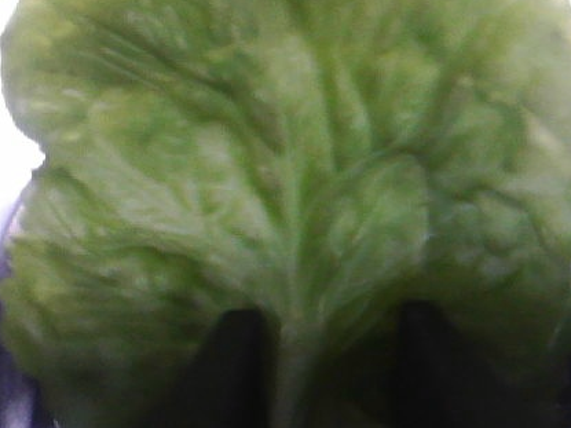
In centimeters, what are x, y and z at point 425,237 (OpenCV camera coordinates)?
(2.2, 0.4, 10.7)

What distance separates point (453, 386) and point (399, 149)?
0.037 m

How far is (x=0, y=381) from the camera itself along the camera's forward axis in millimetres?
133

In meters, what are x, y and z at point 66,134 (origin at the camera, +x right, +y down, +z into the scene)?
(-0.035, -0.013, 0.111)

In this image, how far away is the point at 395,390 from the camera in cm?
11.4

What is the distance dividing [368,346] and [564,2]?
6.3 cm

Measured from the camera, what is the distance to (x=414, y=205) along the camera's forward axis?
4.16 inches

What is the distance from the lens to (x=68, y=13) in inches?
4.27

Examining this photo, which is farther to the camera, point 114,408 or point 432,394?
point 114,408

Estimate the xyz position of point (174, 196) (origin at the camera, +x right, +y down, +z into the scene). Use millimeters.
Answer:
(-18, -3, 111)

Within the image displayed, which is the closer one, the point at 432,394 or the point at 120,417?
the point at 432,394

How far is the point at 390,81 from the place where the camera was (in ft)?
0.341

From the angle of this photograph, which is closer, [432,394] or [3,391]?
[432,394]

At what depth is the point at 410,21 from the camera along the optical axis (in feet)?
0.336

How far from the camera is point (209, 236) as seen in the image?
11.1 cm

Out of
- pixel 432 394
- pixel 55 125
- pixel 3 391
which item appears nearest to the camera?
pixel 432 394

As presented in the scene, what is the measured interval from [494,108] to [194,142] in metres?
0.047

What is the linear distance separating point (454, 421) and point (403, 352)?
25mm

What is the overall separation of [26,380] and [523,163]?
0.098m

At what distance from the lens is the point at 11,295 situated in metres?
0.120

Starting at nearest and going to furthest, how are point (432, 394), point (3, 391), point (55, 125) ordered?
1. point (432, 394)
2. point (55, 125)
3. point (3, 391)

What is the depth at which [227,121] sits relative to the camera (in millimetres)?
108

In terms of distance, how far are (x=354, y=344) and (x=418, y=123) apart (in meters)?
0.036
